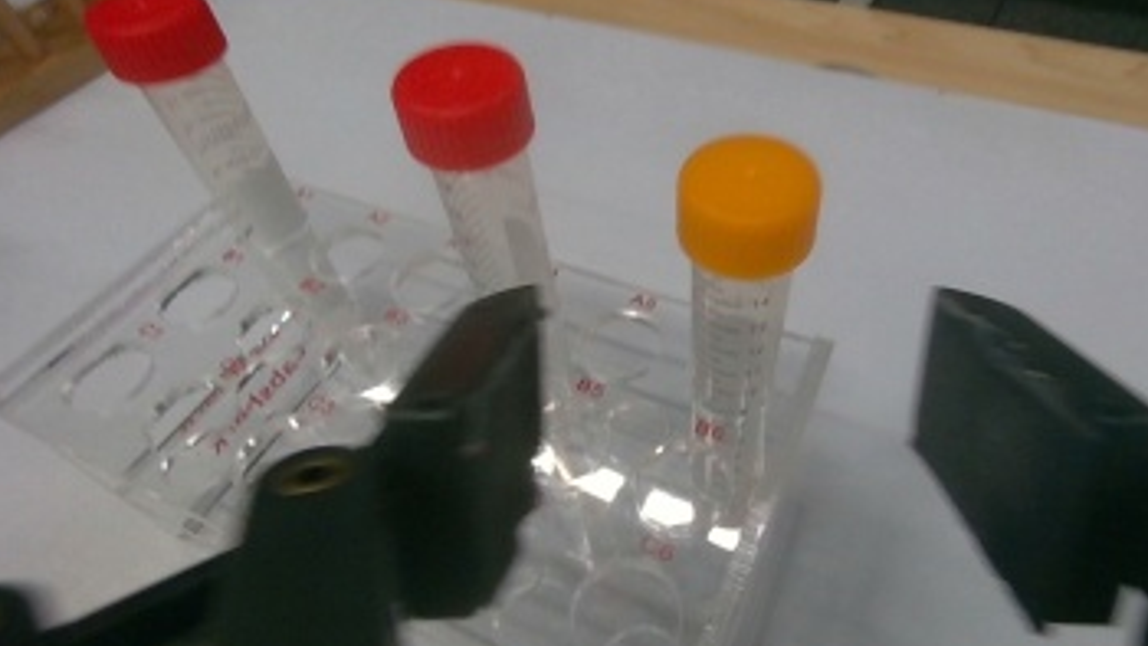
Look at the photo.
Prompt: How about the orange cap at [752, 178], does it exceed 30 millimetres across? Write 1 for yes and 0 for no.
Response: 0

